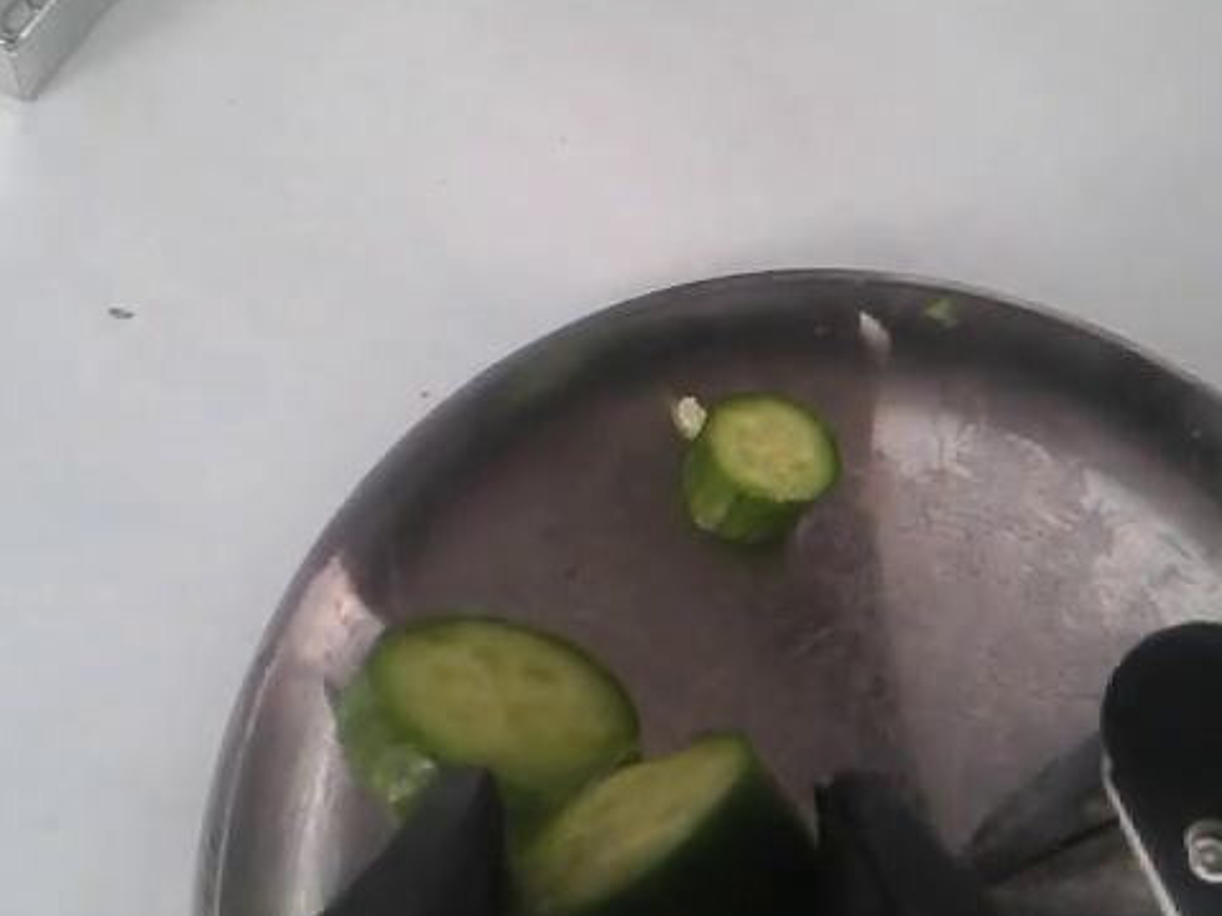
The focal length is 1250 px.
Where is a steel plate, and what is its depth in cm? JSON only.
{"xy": [1049, 496], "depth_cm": 28.2}
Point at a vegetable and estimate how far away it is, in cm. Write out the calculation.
Pixel: (761, 463)
Edges: (684, 469), (838, 469)
Apparent size = 838 - 684 = 154 px
Physical size ≈ 3.2 cm
Depth = focal length · physical size / apparent size = 1250 · 3.2 / 154 = 26.0 cm
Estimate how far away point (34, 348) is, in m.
0.248
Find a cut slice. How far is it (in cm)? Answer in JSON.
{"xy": [664, 891], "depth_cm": 10.6}
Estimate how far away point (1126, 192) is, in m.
0.337
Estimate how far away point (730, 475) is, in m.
0.252
